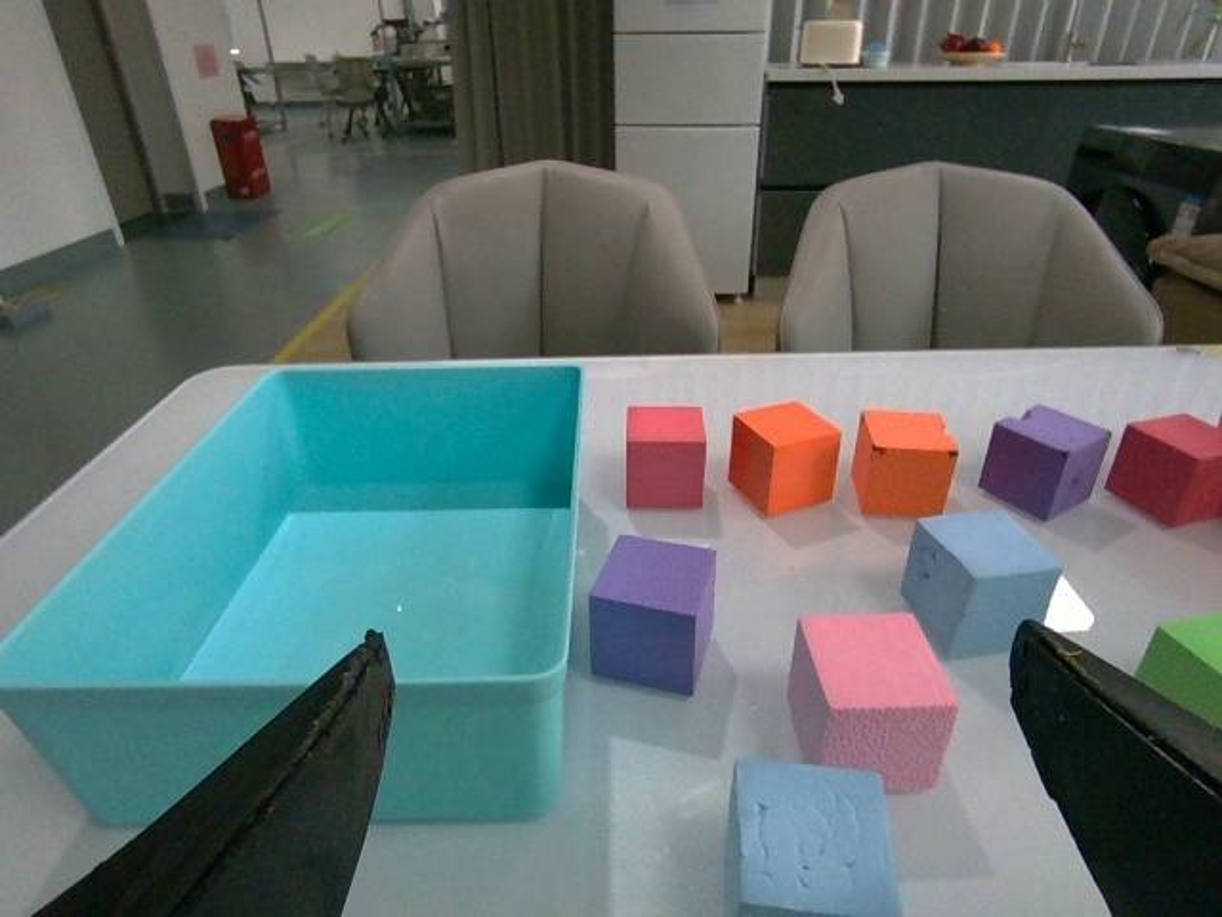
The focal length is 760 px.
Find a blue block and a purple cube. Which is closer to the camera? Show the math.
Blue block: pixel (978, 574), depth ≈ 41.3 cm
Purple cube: pixel (1045, 453), depth ≈ 54.4 cm
Comparison: 41.3 < 54.4
Closer: blue block
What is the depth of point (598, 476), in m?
0.628
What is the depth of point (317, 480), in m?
0.604
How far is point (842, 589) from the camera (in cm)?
50.0
